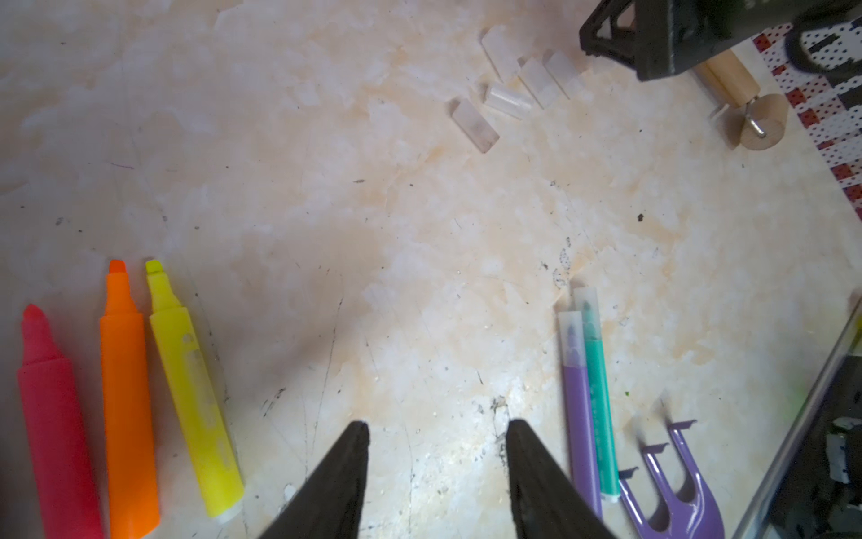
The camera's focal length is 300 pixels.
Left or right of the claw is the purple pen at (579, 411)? right
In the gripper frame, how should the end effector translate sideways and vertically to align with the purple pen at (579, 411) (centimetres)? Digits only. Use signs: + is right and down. (10, 8)
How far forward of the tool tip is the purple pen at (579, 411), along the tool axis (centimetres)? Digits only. 8
